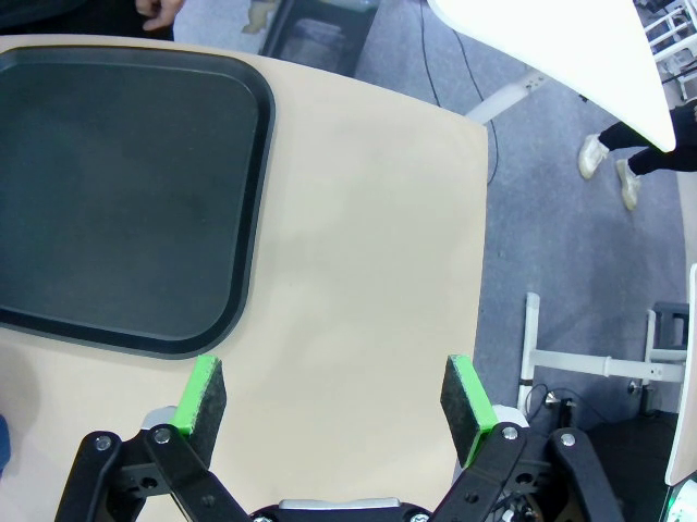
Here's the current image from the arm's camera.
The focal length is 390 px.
pixel (203,471) camera range: 8.2 centimeters
pixel (384,169) z distance from camera: 36.1 centimeters
depth reading for pixel (375,58): 129.5 centimeters
closer one (pixel (359,317), pixel (628,124)): pixel (359,317)
sensor-to-pixel (599,97) distance: 48.6 centimeters
pixel (534,286) z-depth: 136.6 centimeters
line length pixel (599,97) to pixel (203,471): 67.1 centimeters
